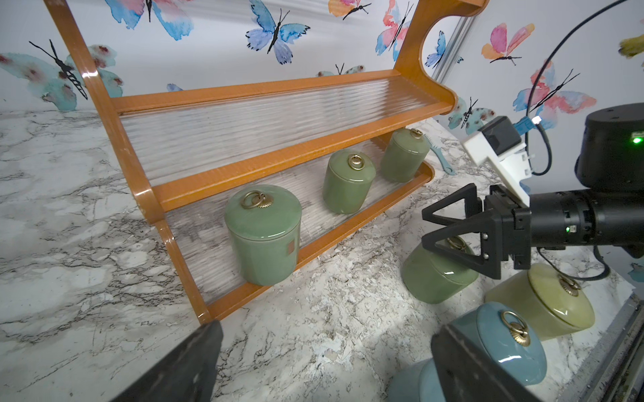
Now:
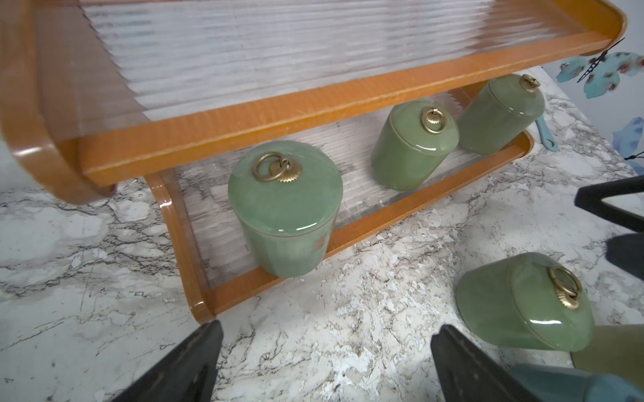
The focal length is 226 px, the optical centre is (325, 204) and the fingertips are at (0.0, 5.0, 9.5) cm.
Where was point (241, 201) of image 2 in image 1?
[235, 223]
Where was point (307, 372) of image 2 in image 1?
[293, 359]
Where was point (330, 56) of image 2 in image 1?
[284, 130]
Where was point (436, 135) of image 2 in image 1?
[359, 170]
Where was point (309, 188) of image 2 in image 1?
[278, 210]
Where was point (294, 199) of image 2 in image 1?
[269, 217]
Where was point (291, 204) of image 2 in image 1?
[268, 220]
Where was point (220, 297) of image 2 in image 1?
[217, 309]
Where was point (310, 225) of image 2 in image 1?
[282, 232]
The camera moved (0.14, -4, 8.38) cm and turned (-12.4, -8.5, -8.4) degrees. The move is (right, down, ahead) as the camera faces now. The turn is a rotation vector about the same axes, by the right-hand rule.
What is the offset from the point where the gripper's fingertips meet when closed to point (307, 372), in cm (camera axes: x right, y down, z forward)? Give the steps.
Same point in image 1: (293, 359)
Lens distortion: small
Without the rotation = (293, 359) rotated by (12.4, 8.5, 8.4) degrees = (312, 291)
Shift in y = 291 - 372 = -81 px
Pixels from centre = 291 - 204 = 87 px
Depth = (focal length × move down - pixels from centre × move ahead) / shift = (226 × (-4) - 87 × 8.38) / (-81) = (-904 - 729.06) / (-81) = -1633.06 / (-81) = 20.2 cm
Right of the camera ≈ -1.6 cm
Down from the camera ≈ 14.1 cm
Offset = (right, down, depth) - fingertips = (-1.6, 14.1, 20.2) - (0.0, 5.0, 9.5) = (-1.6, 9.1, 10.7) cm
Between the fingers? no
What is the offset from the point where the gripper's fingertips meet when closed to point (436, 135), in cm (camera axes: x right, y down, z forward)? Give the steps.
Same point in image 1: (359, 170)
Lens distortion: small
Without the rotation = (359, 170) rotated by (12.4, 8.5, 8.4) degrees = (406, 124)
Shift in x = 406 - 436 = -30 px
Pixels from centre = 406 - 325 = 81 px
Depth = (focal length × move right - pixels from centre × move ahead) / shift = (226 × 0.14 - 81 × 8.38) / (-30) = (31.64 - 678.78) / (-30) = -647.14 / (-30) = 21.6 cm
Right of the camera ≈ 10.6 cm
Down from the camera ≈ -6.2 cm
Offset = (right, down, depth) - fingertips = (10.6, -6.2, 21.6) - (0.0, 5.0, 9.5) = (10.6, -11.2, 12.1) cm
Between the fingers? no
